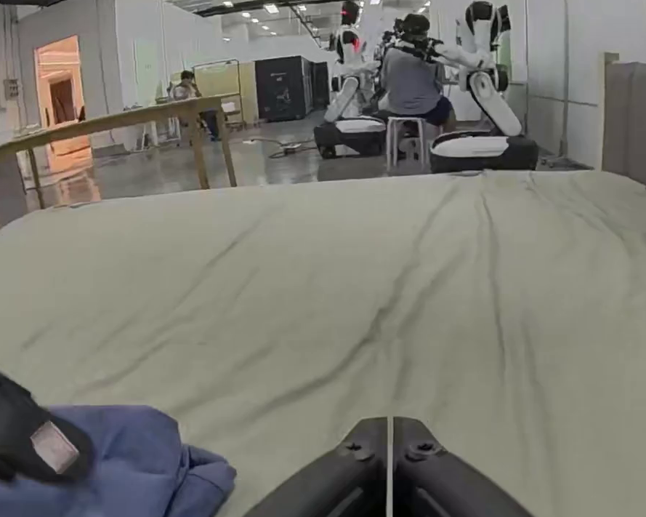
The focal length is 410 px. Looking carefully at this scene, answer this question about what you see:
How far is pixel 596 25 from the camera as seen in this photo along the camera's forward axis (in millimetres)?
2227

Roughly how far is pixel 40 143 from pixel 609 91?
2655 mm

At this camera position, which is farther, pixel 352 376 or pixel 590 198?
pixel 590 198

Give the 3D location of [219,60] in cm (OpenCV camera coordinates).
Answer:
(-210.8, -374.0, 726.3)

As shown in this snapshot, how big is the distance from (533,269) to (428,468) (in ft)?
1.740

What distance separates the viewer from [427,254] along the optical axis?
618 mm

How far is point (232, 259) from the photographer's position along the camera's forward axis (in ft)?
2.280

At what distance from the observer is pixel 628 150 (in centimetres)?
87.8

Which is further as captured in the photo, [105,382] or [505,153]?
[505,153]

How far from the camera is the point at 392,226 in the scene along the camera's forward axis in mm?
763

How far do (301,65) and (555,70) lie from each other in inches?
211.00

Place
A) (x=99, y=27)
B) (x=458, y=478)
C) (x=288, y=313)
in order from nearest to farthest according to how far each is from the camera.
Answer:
(x=458, y=478) → (x=288, y=313) → (x=99, y=27)

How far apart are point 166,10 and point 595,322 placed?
881.9cm

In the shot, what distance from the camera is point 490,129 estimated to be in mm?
2606

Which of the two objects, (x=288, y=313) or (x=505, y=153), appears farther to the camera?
(x=505, y=153)

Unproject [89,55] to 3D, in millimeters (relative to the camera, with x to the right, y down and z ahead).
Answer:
(-4228, -3421, 6000)

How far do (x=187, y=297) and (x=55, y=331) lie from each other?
20.7 cm

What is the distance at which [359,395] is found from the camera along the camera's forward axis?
1.170 feet

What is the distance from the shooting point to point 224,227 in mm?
870

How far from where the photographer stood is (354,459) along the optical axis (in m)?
0.088

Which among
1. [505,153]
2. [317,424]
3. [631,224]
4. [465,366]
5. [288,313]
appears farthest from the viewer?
[505,153]

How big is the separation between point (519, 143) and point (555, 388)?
7.918 feet

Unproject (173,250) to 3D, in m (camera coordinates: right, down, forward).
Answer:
(-0.290, -0.014, 0.771)
